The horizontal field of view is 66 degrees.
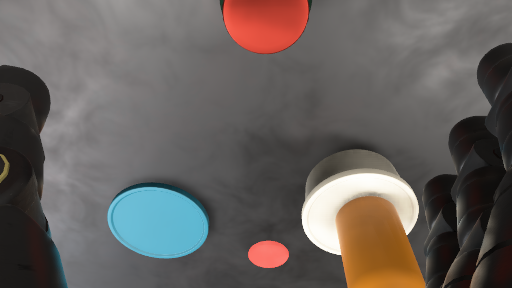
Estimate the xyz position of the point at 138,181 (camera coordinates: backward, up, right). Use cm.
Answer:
(-47.7, -4.5, -14.2)

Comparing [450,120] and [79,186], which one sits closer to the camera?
[450,120]

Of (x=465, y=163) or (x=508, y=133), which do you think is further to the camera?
(x=465, y=163)

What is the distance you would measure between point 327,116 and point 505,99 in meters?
0.306

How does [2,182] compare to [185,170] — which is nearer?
[2,182]

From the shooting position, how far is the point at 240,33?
0.886 feet

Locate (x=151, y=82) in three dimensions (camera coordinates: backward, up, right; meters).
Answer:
(-0.402, 0.063, -0.106)

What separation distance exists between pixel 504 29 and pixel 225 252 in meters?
0.414

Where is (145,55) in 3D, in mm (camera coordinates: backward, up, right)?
(-386, 86, -108)

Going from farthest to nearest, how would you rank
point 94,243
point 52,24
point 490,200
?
1. point 94,243
2. point 52,24
3. point 490,200

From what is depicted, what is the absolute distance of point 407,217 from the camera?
1.407ft

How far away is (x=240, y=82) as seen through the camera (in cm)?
40.0

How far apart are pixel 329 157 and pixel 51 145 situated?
1.035ft

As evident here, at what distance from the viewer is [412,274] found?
1.084 ft

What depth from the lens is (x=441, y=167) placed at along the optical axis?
0.456m

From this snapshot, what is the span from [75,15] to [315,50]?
0.226 metres

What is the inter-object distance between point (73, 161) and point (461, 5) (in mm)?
436

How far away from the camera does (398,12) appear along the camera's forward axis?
0.358 metres

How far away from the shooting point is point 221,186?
1.571ft

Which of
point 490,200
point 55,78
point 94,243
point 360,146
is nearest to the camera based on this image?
point 490,200

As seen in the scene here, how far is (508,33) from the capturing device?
36.7cm

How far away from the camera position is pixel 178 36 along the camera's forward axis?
1.229 feet

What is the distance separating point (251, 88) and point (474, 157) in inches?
11.34
